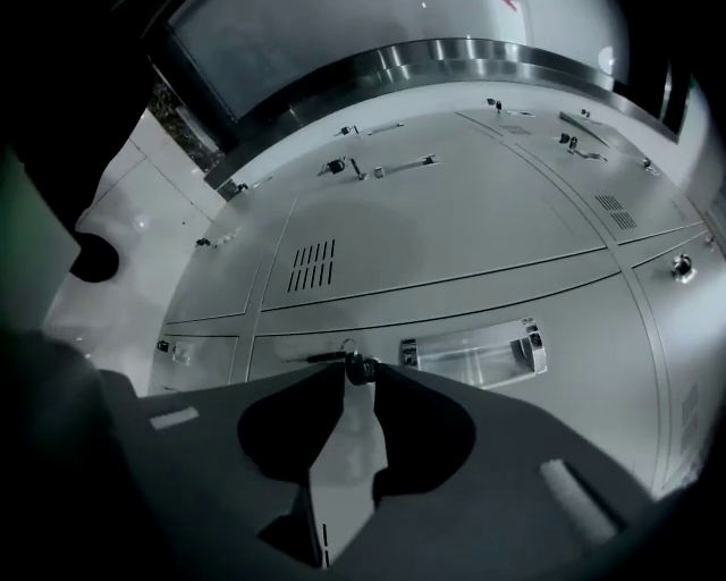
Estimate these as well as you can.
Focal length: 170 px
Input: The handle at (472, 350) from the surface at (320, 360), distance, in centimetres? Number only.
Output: 12.8
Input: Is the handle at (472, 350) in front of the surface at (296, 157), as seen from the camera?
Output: yes
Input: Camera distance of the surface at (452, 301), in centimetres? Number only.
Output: 13.5
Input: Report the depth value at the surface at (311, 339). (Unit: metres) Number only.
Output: 0.161
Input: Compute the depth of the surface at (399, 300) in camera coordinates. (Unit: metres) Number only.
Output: 0.151
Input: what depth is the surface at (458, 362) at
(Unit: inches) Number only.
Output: 4.4
